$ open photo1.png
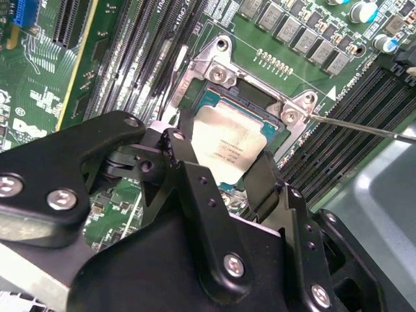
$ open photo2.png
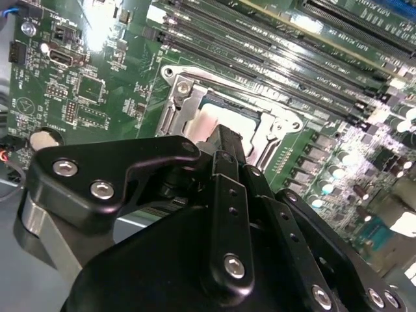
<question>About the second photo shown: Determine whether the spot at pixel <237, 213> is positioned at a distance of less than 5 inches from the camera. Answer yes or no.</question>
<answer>Yes</answer>
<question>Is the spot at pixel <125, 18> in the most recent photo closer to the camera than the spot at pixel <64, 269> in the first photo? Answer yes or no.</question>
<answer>No</answer>
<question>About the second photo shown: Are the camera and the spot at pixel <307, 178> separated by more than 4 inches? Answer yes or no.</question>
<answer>Yes</answer>
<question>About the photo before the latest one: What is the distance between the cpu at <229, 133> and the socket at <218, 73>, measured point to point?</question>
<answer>1.3 inches</answer>
